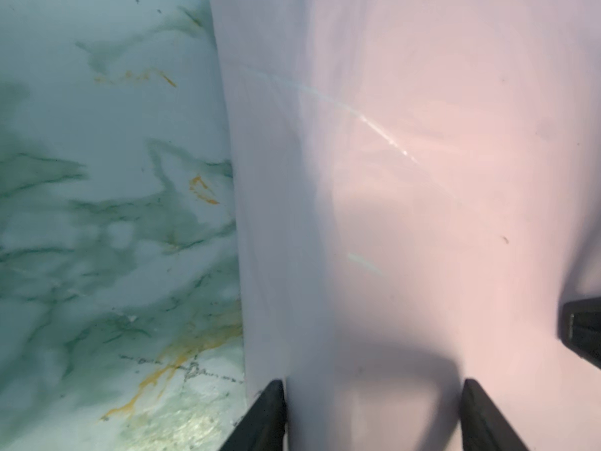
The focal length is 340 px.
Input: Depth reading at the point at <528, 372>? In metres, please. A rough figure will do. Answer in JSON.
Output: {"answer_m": 0.10}
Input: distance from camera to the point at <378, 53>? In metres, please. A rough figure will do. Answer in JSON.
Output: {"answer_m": 0.07}
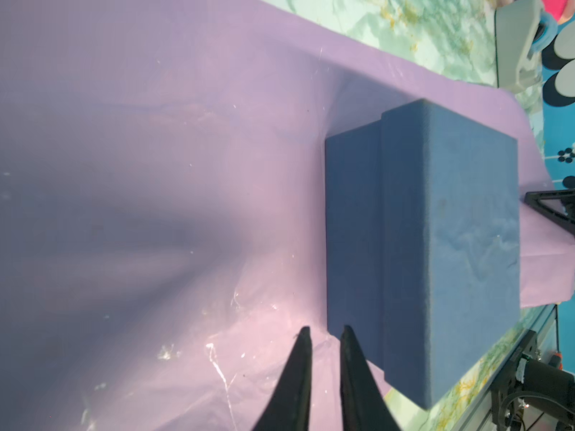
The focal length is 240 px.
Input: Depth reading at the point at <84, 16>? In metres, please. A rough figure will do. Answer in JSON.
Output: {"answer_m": 0.10}
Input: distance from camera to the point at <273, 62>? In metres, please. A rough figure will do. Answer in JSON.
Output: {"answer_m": 0.14}
